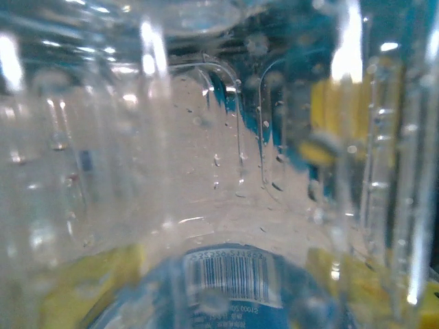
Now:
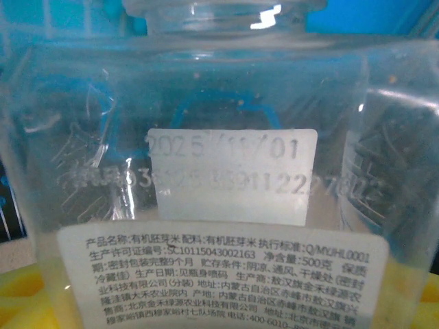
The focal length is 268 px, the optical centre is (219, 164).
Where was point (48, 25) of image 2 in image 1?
out of view
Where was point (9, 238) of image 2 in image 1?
out of view
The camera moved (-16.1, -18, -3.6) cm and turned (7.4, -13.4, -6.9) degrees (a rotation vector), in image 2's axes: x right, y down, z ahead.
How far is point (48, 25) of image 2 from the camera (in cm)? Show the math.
Same point in image 1: out of view, so can't triangulate
Estimated depth ≈ 27.3 cm
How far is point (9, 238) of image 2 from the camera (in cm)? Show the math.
Same point in image 1: out of view, so can't triangulate
Estimated depth ≈ 43.7 cm
